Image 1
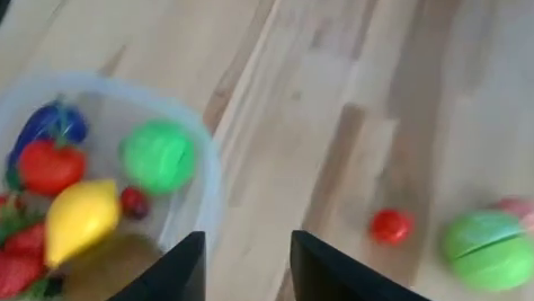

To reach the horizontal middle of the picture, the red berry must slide left.
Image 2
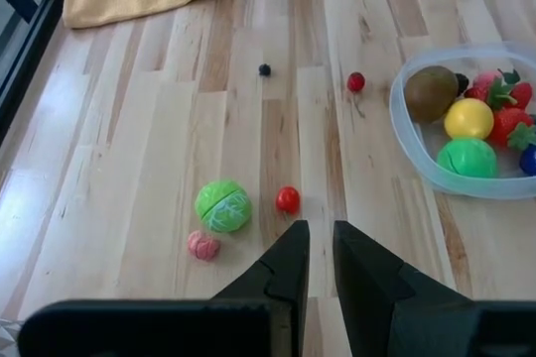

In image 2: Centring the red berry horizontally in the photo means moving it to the left.
